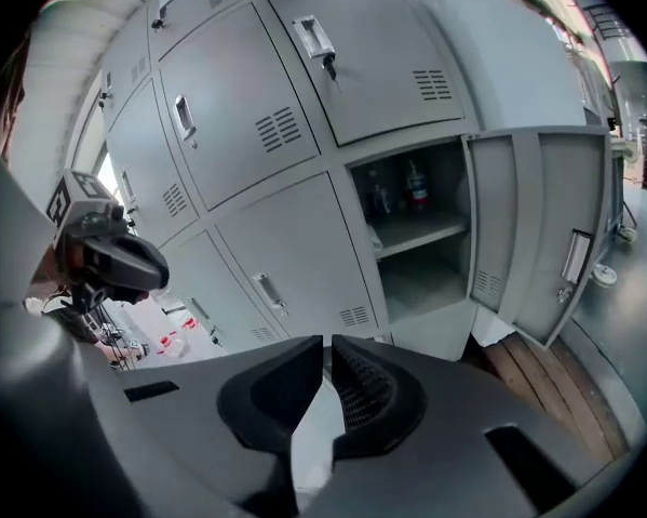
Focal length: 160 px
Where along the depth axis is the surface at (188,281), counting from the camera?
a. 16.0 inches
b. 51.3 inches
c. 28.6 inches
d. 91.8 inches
a.
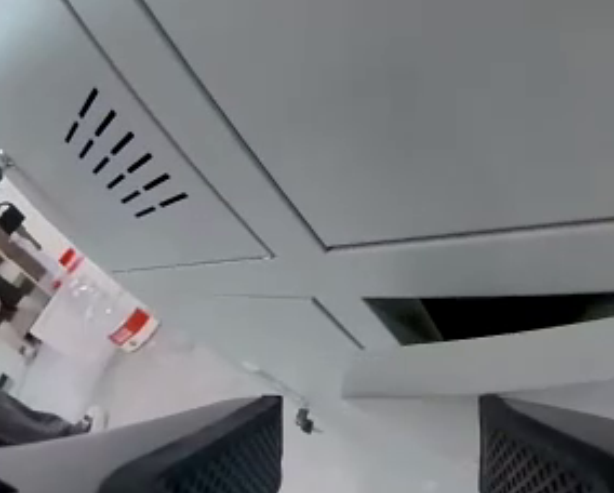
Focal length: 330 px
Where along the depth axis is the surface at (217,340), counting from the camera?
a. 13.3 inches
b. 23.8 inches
a.
